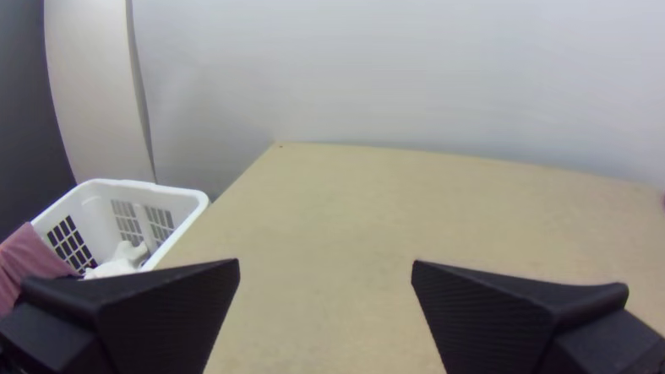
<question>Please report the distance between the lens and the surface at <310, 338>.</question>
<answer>0.219 meters or so.</answer>
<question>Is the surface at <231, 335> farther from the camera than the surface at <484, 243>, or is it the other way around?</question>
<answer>Looks like the surface at <484, 243>.</answer>
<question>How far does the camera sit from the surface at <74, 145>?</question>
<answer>It's roughly 0.770 meters from the lens.</answer>
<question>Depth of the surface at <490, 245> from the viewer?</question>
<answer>Estimated at 0.312 meters.</answer>
